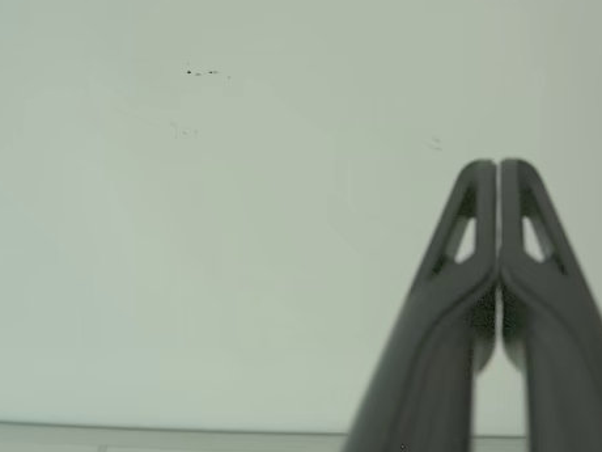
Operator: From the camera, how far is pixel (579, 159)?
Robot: ~67.6cm.
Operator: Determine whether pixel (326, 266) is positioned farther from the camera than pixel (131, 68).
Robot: Yes.
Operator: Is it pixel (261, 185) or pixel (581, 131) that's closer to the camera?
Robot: Pixel (581, 131).
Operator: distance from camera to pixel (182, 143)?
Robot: ~75.2cm.
